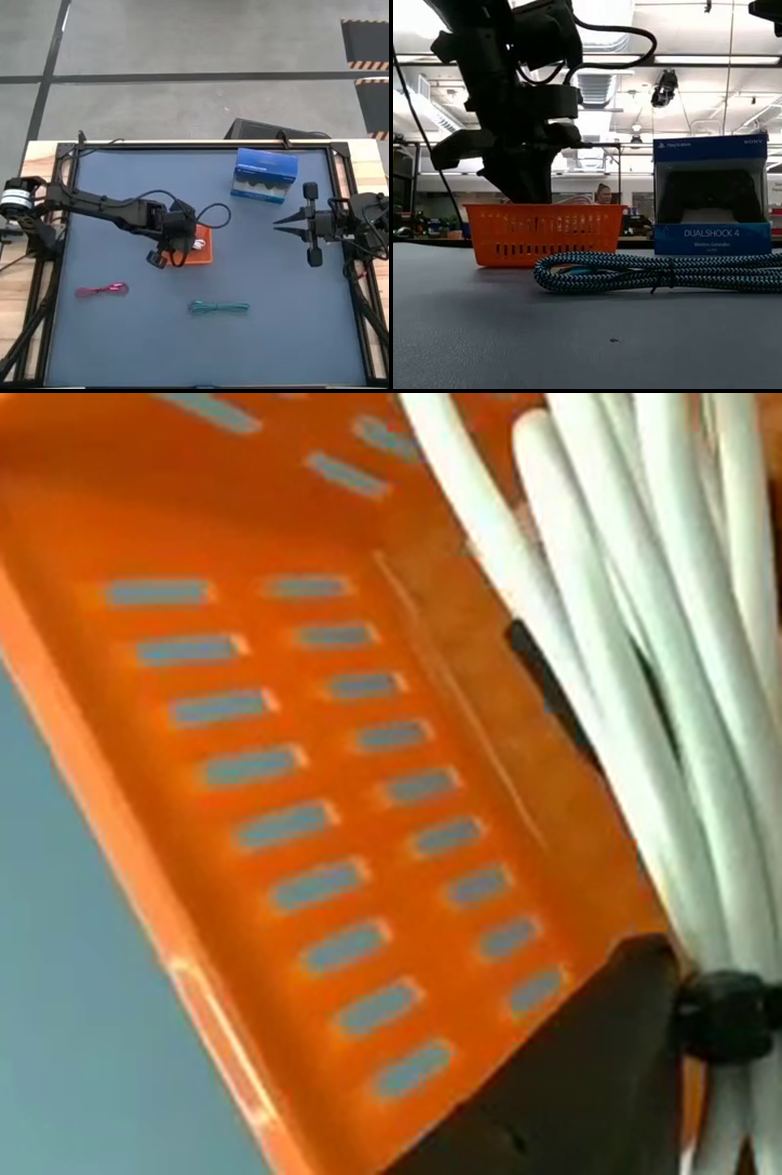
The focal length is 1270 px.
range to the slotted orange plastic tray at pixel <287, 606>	157mm
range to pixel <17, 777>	212mm
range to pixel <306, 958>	132mm
